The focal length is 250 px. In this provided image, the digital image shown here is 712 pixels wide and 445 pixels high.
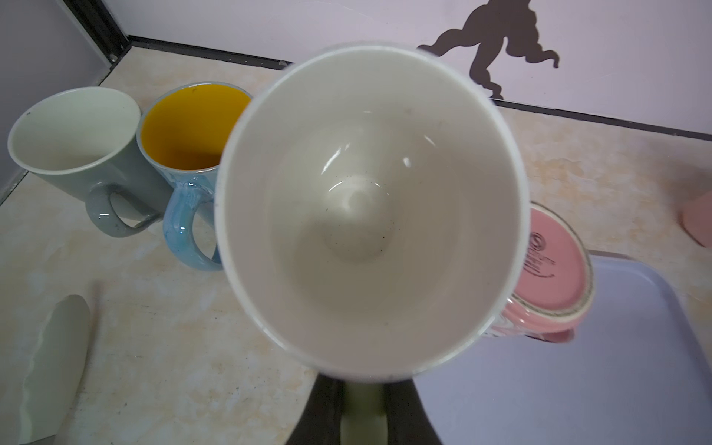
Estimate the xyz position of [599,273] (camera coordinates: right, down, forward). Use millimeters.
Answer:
(277, 66, 287)

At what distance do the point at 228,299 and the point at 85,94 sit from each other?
186mm

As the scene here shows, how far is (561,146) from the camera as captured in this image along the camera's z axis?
0.38m

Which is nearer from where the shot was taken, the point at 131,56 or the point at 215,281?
the point at 215,281

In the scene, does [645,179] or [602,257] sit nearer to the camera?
[602,257]

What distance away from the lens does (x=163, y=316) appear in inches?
8.76

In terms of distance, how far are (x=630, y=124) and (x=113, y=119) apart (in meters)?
0.72

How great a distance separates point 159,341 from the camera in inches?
8.44

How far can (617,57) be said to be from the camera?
0.38 metres

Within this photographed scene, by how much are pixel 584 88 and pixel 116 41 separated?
2.475 feet

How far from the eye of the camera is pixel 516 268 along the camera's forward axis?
0.223 ft

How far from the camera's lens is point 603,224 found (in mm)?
322

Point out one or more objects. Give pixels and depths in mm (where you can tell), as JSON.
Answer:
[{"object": "light green mug", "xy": [369, 208]}, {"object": "blue mug", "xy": [184, 216], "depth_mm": 162}]

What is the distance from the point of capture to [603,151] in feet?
1.26

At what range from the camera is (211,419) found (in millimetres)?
196

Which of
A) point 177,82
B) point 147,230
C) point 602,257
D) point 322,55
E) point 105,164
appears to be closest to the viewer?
point 322,55

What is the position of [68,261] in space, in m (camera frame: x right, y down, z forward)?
(-0.274, 0.043, 0.234)
